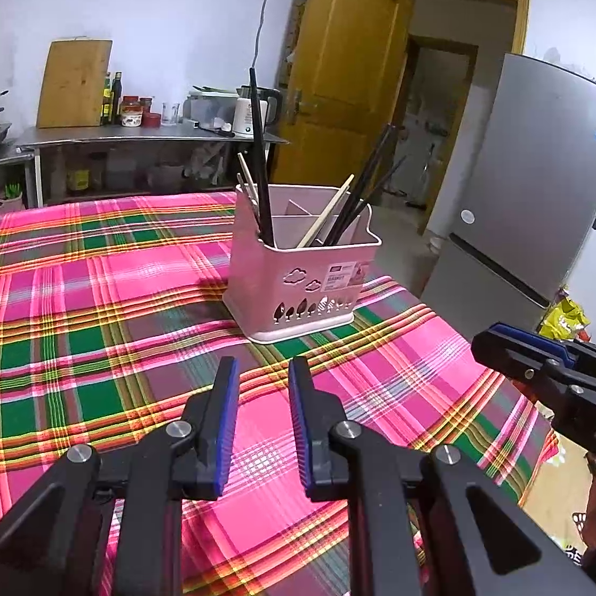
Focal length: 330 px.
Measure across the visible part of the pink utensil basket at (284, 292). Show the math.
Actual size ≈ 17.9 cm
Edges: (294, 337), (312, 186)
Size in the image = sqrt((312 - 294)^2 + (337 - 186)^2) = 152 px
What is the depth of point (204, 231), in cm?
53.4
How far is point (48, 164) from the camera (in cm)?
116.1
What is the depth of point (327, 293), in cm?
35.1
